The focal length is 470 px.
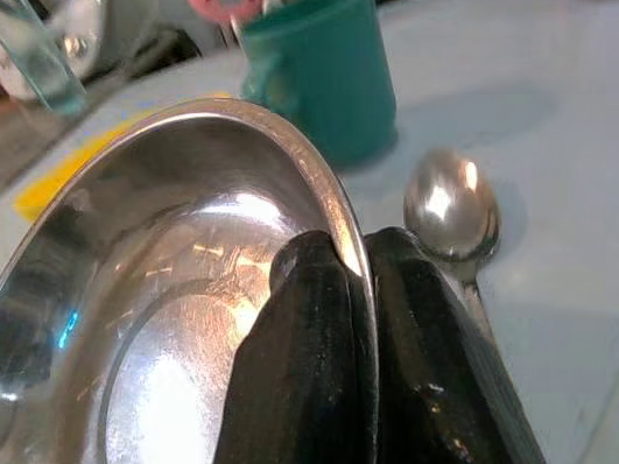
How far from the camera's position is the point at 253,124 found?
0.363 feet

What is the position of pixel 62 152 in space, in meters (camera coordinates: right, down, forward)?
(-0.305, -0.099, 0.584)

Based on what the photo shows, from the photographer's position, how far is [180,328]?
6.01 inches

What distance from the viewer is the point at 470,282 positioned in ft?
0.589

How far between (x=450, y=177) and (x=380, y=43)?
0.309 ft

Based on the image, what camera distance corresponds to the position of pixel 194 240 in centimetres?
16.1

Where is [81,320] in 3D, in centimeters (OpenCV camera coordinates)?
(-8.4, 3.2, 17.5)

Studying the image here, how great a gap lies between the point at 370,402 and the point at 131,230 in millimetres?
131

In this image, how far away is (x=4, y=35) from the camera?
68.1cm

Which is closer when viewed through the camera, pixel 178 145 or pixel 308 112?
pixel 178 145

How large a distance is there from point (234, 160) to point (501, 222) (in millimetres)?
124

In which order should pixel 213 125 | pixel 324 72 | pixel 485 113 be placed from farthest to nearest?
pixel 485 113, pixel 324 72, pixel 213 125

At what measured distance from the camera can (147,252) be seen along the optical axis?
0.562 ft

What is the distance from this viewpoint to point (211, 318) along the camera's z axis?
0.145 m

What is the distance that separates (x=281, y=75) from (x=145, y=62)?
75.1cm

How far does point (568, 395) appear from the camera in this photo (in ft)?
0.452

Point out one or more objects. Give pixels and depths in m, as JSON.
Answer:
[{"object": "spoon", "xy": [451, 206], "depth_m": 0.191}]
